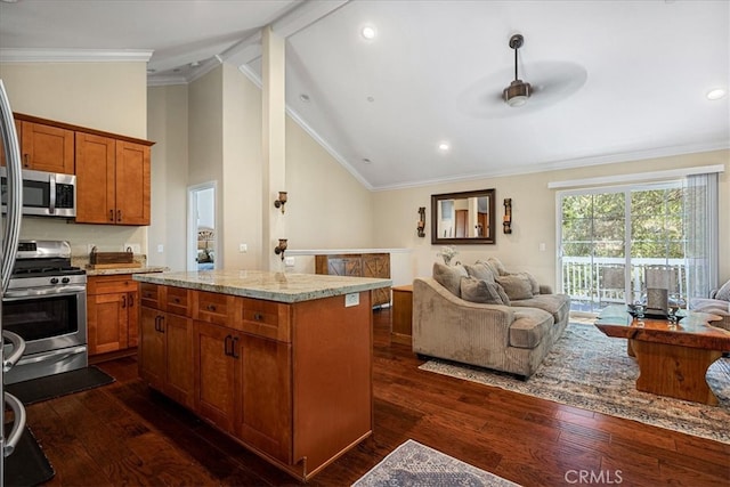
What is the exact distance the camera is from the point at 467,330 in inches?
128

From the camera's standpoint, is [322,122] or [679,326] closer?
[679,326]

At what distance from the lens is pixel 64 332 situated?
10.3 feet

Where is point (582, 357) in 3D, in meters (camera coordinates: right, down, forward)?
(2.19, 1.15, 3.55)

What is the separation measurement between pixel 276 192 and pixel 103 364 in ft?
8.10

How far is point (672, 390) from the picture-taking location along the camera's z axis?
2.66 metres

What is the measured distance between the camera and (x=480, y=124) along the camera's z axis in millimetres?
5246

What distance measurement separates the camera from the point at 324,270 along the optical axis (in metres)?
5.52

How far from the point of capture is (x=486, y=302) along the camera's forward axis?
3.32 m

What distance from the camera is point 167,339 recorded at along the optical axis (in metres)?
2.42

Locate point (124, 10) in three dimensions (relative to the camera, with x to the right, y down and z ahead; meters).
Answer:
(-2.20, -2.14, 3.24)

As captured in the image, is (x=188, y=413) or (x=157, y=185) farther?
(x=157, y=185)

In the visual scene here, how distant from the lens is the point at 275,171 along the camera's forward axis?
4.31 m

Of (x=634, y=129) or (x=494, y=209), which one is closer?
(x=634, y=129)

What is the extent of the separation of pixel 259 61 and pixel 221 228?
8.23ft

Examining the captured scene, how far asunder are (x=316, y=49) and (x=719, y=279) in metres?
6.00

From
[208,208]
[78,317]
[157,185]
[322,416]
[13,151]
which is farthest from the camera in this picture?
[208,208]

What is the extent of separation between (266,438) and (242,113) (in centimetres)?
484

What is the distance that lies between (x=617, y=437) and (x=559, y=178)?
4.53 m

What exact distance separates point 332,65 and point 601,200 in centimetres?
449

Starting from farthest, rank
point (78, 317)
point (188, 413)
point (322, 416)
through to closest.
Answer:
point (78, 317)
point (188, 413)
point (322, 416)

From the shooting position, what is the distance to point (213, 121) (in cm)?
524

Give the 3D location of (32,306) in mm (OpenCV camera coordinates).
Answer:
(-2810, 530, 2980)
